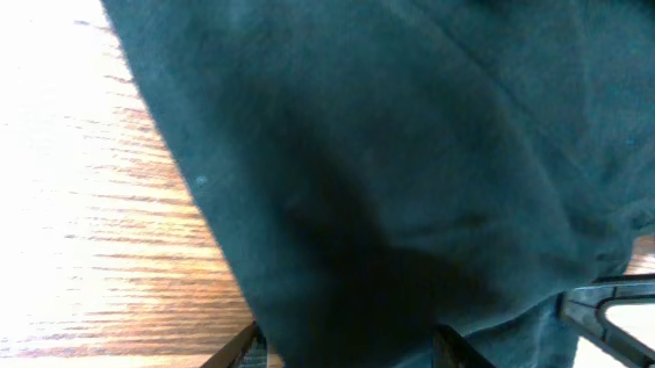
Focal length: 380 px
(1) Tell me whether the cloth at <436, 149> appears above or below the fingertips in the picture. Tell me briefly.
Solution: In the picture, the cloth at <436, 149> is above the fingertips.
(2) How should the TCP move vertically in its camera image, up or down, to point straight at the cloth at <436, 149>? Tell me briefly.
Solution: Up, as the camera sees it.
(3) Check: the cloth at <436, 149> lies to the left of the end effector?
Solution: no
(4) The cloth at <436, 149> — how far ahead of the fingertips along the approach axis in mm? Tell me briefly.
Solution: Approx. 23 millimeters.
